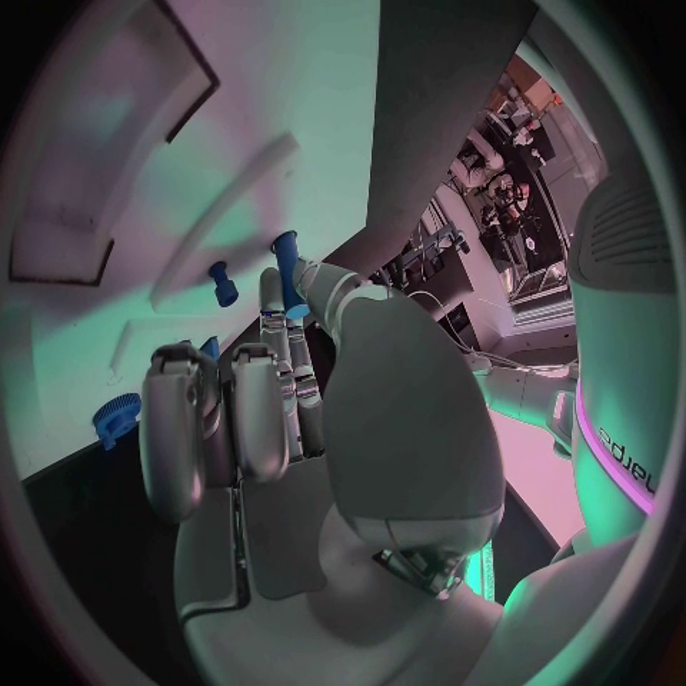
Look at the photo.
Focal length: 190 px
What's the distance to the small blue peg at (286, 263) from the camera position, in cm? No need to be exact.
The depth is 12 cm.
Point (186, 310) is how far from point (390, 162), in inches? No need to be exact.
Best guess: 8 in.
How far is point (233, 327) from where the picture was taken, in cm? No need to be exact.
Somewhere near 21 cm.
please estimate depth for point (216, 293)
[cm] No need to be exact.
Estimated at 10 cm.
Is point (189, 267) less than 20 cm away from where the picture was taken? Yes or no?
yes
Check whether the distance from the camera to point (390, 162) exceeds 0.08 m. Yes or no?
yes
